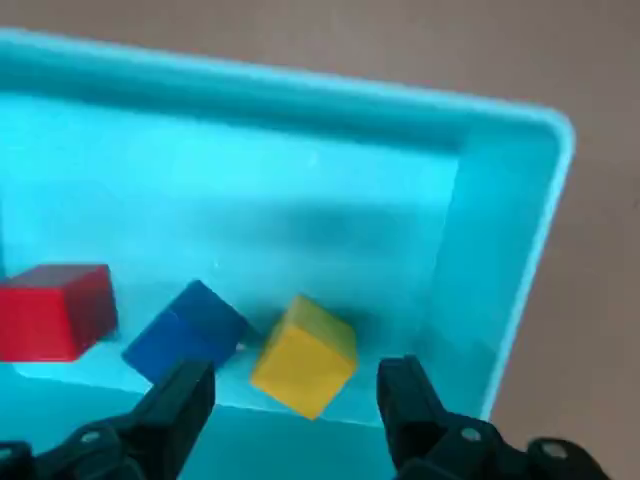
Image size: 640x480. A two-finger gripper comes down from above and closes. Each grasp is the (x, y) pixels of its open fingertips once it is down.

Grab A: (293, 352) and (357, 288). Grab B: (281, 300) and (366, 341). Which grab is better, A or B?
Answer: B

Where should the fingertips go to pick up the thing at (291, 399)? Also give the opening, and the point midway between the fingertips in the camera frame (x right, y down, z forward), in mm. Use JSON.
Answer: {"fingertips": [[251, 324], [350, 383]], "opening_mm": 77, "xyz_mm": [-14, 73, 256]}

